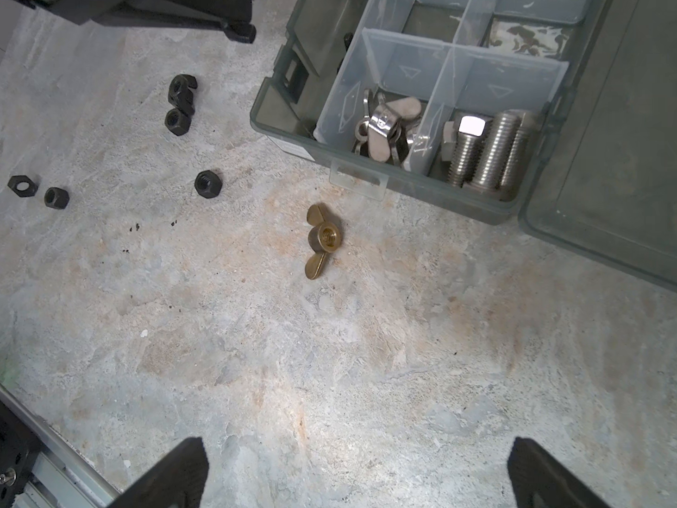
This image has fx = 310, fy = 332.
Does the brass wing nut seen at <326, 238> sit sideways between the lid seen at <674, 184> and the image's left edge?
Yes
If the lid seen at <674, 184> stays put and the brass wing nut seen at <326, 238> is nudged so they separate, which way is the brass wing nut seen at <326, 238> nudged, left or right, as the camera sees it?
Left
